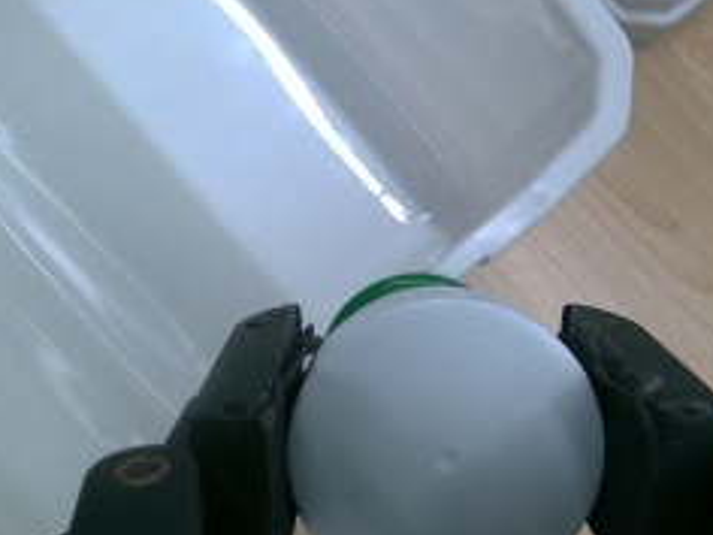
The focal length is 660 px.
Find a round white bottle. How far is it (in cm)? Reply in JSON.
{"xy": [445, 445], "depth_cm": 8.2}
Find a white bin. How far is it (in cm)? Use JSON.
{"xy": [43, 188], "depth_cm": 25.4}
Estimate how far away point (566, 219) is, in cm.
26.3
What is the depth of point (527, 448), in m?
0.08
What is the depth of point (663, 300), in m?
0.26
